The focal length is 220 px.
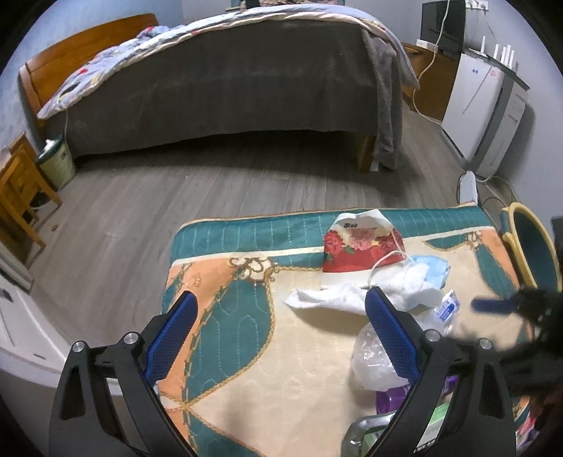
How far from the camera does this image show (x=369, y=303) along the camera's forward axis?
105mm

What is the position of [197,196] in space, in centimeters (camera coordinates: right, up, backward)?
(-26.1, 11.0, -62.9)

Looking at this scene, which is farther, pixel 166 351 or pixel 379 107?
pixel 379 107

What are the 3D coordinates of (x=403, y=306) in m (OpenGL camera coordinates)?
(0.104, -0.064, -0.158)

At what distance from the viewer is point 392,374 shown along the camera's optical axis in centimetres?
12.8

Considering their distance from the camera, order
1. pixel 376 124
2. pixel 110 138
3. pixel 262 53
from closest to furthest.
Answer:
pixel 262 53 < pixel 376 124 < pixel 110 138

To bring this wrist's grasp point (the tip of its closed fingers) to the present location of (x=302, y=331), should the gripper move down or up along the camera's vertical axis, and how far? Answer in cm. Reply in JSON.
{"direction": "down", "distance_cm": 6.1}

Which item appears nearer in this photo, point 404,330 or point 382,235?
point 404,330

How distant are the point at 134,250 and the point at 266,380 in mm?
548

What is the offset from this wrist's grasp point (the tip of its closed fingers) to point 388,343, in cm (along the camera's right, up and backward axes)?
(4.8, -1.5, 5.2)

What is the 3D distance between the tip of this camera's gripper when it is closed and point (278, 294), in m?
0.087

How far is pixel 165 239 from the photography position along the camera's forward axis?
0.538m

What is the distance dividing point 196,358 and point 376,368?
16.2 centimetres

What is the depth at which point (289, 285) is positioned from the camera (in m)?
0.218

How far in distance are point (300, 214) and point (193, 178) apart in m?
0.550

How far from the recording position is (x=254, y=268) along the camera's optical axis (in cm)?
22.6

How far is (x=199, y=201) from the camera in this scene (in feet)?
2.014

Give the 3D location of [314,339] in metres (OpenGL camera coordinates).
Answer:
(0.031, -0.102, -0.188)

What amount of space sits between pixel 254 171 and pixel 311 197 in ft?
0.708

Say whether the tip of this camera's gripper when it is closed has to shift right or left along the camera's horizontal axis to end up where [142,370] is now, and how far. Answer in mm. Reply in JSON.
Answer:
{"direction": "left", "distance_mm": 48}

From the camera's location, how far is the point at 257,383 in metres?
0.163

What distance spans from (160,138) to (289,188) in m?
0.564

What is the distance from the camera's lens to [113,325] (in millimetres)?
388

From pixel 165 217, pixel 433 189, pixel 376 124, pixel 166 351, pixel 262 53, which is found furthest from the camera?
pixel 433 189

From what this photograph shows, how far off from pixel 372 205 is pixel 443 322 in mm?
470

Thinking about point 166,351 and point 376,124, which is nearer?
point 166,351

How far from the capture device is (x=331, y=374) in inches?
6.56
